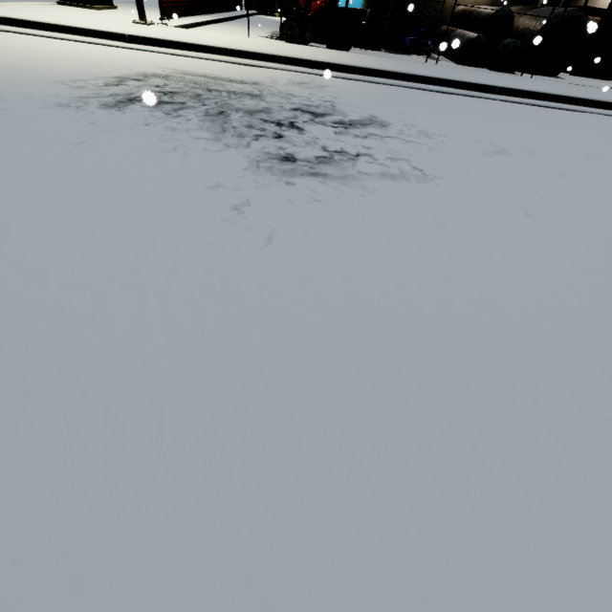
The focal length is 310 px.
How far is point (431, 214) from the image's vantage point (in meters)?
3.17

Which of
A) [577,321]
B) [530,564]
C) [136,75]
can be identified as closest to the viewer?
[530,564]

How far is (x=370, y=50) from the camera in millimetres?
12461

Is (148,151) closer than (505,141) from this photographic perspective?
Yes

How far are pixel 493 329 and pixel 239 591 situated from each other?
2.01 metres

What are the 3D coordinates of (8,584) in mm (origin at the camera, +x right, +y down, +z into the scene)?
(-991, 927, 1018)

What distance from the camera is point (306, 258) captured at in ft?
7.97

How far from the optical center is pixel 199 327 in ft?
6.07

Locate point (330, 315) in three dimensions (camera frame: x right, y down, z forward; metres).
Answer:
(0.16, 0.06, 2.03)

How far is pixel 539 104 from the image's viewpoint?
26.6ft

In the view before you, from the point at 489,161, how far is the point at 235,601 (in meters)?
5.59

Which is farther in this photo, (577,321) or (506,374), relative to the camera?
(577,321)

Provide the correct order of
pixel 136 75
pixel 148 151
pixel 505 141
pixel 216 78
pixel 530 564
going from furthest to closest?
pixel 216 78 > pixel 136 75 > pixel 505 141 > pixel 148 151 > pixel 530 564

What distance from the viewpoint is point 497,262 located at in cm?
267

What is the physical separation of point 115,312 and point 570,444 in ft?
8.61

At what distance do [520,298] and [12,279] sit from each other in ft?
11.7

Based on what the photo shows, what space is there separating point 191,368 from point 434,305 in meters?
1.67

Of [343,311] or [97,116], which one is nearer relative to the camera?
[343,311]

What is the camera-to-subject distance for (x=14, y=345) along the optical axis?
1648 millimetres

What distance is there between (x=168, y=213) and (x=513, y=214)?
357 cm

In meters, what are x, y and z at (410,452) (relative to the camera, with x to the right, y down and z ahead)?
(0.50, 0.70, 1.45)

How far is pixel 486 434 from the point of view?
5.09ft

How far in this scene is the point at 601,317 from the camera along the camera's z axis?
89.7 inches
